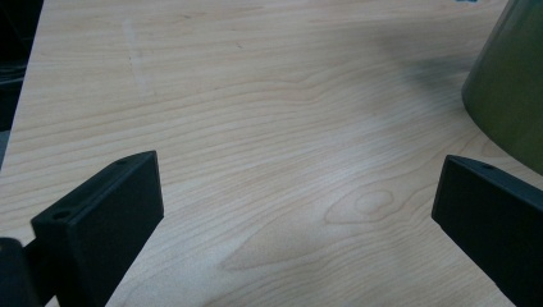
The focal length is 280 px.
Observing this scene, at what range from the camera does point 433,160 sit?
0.18m

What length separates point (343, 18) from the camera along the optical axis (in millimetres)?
330

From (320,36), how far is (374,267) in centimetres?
24.0

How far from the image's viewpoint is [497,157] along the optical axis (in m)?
0.18

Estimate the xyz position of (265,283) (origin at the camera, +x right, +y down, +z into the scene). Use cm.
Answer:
(-0.3, 5.8, 12.3)

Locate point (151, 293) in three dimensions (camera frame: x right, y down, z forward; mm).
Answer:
(-51, 60, 118)

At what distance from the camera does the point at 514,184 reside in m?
0.07

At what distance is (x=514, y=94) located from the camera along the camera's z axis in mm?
178

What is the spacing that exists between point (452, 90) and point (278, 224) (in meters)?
0.20

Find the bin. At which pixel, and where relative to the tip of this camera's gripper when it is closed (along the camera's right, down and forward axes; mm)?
(512,90), offset (147, -49, 65)

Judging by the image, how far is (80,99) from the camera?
202mm

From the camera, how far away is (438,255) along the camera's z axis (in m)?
0.14

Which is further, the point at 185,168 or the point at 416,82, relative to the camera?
the point at 416,82

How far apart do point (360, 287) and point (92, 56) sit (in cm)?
27.2

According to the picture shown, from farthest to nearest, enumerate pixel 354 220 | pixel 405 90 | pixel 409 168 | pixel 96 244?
pixel 405 90 > pixel 409 168 > pixel 354 220 > pixel 96 244

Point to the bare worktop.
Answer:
(255, 127)

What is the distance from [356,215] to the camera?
0.15 meters

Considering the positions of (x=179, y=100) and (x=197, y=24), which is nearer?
(x=179, y=100)

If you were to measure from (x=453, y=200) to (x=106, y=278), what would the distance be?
3.80 inches
